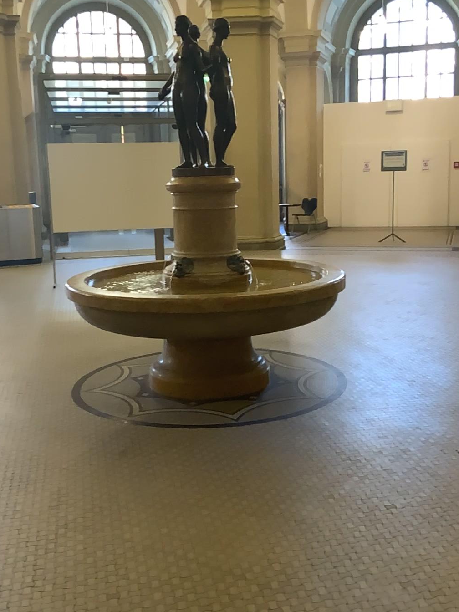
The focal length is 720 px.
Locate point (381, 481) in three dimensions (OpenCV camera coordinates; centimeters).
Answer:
(74, 85, 357)

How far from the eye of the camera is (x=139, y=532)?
3.13 m

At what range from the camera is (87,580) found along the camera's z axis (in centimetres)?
278

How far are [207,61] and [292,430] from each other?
2.48 metres

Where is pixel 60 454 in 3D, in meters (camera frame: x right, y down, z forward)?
(-0.92, 0.80, 3.98)

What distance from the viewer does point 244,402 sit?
478 centimetres

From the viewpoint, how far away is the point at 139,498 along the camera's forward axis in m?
3.45

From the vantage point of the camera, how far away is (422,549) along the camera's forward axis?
9.63ft

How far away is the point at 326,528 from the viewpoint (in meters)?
3.12

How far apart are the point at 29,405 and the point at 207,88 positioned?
241 cm

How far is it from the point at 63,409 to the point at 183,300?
111 cm

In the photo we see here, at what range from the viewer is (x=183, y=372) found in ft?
16.2

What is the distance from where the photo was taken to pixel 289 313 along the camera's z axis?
4509 millimetres

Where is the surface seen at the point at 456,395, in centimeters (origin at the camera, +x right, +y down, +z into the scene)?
(147, 58, 472)

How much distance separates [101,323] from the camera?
179 inches
